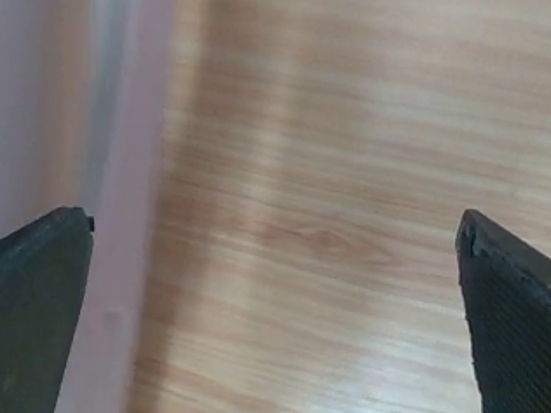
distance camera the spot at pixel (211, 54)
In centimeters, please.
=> 24 centimeters
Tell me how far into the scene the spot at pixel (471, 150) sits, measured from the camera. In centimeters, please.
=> 21 centimeters
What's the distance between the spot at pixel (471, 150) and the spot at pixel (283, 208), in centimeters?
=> 6 centimeters
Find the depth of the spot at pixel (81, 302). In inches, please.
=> 6 inches
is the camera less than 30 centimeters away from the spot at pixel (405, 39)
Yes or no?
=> yes
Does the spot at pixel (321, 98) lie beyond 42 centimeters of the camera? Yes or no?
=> no
